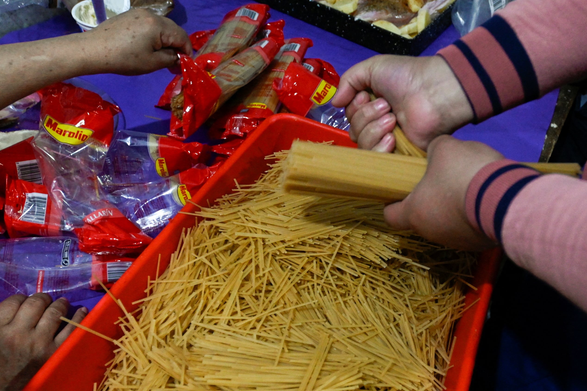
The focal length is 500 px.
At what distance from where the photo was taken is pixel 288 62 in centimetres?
135

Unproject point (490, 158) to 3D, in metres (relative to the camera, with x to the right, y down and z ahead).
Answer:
(0.26, -0.05, 0.65)

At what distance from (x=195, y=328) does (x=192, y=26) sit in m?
1.25

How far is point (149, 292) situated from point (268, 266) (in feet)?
0.63

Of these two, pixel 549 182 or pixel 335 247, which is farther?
pixel 335 247

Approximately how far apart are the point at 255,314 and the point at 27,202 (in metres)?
0.52

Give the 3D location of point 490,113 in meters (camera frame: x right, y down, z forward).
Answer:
(0.33, -0.13, 0.85)

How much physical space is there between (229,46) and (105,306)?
85cm

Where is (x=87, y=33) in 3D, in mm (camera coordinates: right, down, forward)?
(-386, -297, 1050)

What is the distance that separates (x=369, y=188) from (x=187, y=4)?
1372 mm

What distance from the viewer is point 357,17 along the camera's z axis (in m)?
1.74

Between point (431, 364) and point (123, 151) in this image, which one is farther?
point (123, 151)

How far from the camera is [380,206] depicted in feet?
2.82

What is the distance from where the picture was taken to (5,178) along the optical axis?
3.54ft

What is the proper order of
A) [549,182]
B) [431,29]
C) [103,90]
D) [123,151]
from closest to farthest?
1. [549,182]
2. [123,151]
3. [103,90]
4. [431,29]

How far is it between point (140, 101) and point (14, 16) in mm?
561

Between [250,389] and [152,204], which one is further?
[152,204]

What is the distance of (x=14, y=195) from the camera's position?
1011mm

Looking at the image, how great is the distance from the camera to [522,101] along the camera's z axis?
843 millimetres

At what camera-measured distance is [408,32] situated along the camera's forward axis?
167 cm

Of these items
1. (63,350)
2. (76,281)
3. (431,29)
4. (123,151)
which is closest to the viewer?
(63,350)

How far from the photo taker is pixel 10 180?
3.44ft

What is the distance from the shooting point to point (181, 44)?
115 centimetres
